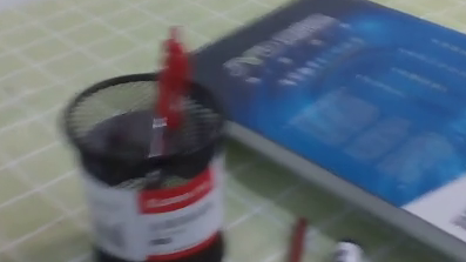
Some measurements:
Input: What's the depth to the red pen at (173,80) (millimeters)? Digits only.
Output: 406
